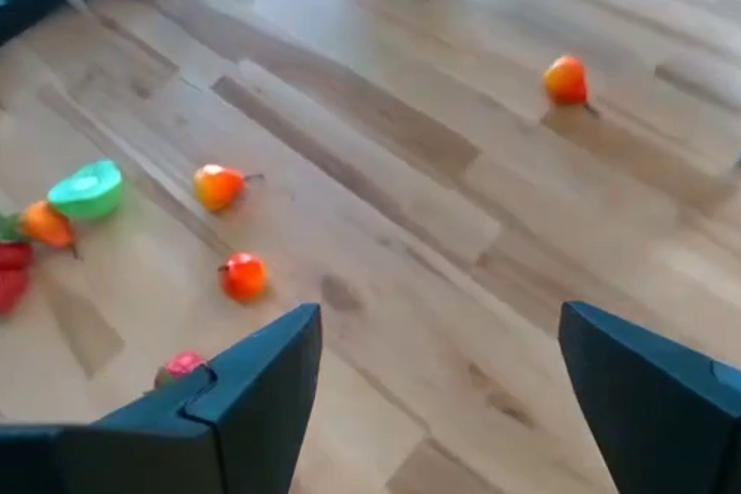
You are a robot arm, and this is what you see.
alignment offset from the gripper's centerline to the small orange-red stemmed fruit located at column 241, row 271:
left: 4.6 in and down: 2.9 in
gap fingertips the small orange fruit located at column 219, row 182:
11.0 in
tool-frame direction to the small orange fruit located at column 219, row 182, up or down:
down
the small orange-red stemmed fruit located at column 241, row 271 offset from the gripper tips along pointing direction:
7.3 in
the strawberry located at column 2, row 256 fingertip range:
14.4 in
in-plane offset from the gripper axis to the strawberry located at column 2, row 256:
left: 11.5 in and down: 2.9 in
